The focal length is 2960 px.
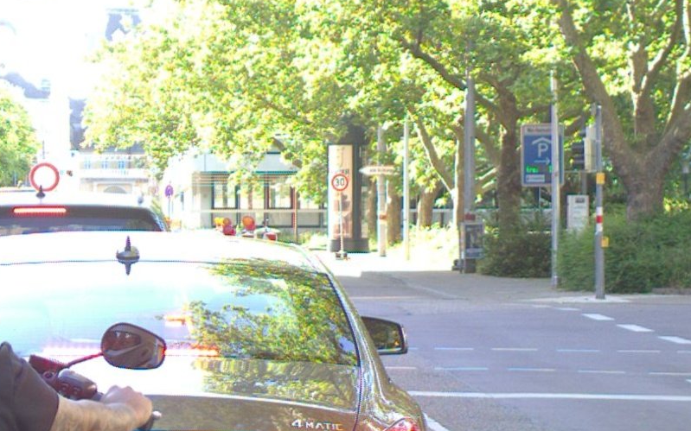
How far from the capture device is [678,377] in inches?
1095

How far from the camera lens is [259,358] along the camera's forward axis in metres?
8.56

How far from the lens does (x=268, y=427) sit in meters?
7.97

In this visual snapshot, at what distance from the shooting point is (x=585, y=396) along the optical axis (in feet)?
82.0

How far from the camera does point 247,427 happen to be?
26.2 feet

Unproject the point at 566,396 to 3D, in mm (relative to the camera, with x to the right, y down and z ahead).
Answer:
(1840, 1501, 24974)

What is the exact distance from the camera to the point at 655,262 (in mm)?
55555

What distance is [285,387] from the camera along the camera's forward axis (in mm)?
8293

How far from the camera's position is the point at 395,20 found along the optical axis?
71.8 metres

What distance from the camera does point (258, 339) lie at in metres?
8.90
